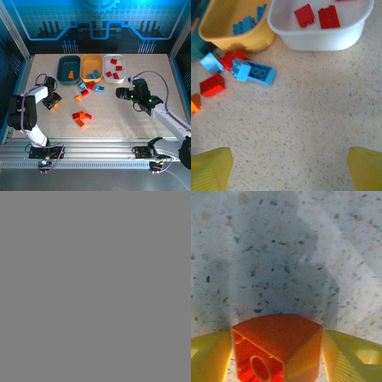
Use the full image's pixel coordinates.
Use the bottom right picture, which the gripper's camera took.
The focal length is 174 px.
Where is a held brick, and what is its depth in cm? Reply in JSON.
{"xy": [276, 344], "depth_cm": 7.2}
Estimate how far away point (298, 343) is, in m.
0.072
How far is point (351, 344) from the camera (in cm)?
7.2
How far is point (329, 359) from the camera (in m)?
0.078
